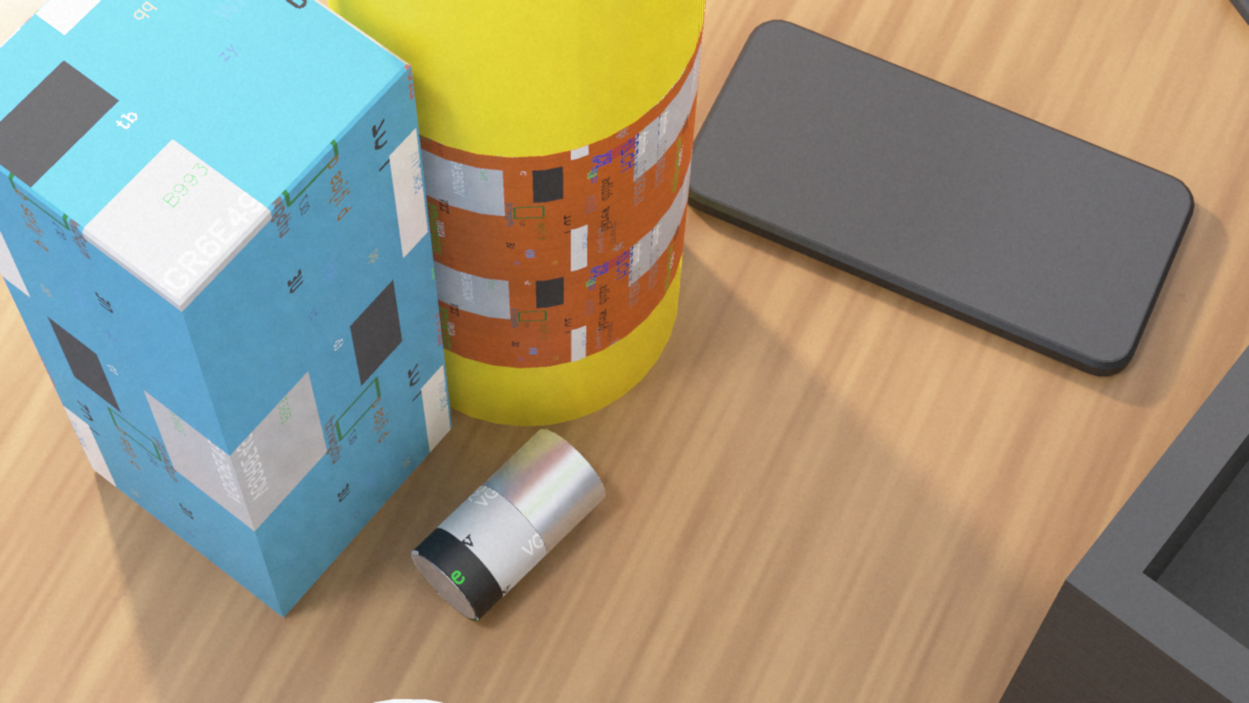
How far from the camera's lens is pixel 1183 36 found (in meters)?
0.755

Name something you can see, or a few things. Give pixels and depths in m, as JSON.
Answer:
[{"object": "box", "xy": [227, 267], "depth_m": 0.501}]

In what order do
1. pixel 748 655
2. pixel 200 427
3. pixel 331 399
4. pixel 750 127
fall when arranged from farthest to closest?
1. pixel 750 127
2. pixel 748 655
3. pixel 331 399
4. pixel 200 427

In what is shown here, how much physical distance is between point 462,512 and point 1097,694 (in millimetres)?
177

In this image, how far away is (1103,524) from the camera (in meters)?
0.686

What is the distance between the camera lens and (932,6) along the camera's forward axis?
75.8 centimetres

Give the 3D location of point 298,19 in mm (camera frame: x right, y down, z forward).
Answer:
(-69, -71, 521)

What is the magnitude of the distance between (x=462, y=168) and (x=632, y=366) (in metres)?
0.138

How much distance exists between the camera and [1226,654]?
545 mm

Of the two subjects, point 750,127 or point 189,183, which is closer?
point 189,183

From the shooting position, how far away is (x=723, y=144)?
2.382ft

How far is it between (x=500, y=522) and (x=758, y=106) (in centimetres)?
15.9

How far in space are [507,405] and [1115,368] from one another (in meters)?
0.174

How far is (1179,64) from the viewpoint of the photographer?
75.0 centimetres

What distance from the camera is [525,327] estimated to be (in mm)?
636

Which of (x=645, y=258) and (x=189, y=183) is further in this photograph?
(x=645, y=258)

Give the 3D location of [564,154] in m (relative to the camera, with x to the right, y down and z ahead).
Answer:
(-0.014, -0.045, 0.557)

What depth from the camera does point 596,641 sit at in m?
0.669
